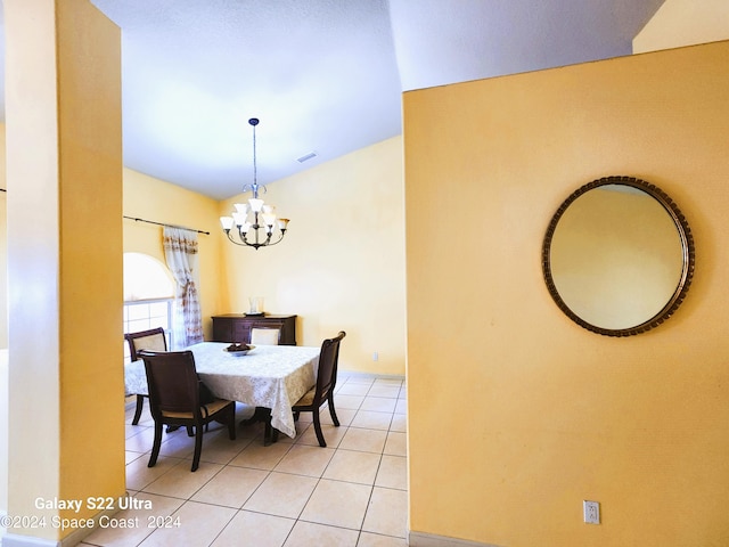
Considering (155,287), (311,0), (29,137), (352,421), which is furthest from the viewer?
(155,287)

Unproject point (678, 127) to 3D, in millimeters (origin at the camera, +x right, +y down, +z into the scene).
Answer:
(1422, -663, 1336)

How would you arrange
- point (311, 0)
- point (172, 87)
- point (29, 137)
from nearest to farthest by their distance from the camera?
point (29, 137), point (311, 0), point (172, 87)

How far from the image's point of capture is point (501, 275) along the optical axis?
1.50 metres

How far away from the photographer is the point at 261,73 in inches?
98.6

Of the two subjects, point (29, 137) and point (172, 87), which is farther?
point (172, 87)

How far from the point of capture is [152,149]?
3.22 metres

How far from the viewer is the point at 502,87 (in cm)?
151

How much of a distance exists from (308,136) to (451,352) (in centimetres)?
318

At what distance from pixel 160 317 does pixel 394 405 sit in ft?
10.9

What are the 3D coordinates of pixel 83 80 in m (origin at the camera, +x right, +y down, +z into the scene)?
(-1.67, -1.15, 1.75)

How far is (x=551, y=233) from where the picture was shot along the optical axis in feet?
4.70

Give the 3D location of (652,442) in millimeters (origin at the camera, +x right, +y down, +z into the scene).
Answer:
(1331, 783, 1364)

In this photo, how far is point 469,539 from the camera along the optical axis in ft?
5.05

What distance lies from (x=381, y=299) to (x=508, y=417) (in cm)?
296

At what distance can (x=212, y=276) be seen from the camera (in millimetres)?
4789

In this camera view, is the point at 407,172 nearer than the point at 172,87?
Yes

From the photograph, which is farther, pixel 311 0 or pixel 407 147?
pixel 311 0

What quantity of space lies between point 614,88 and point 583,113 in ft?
0.55

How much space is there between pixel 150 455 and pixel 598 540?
3.10 meters

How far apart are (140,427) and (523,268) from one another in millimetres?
3805

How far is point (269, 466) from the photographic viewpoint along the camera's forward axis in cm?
233

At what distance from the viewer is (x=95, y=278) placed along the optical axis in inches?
70.6
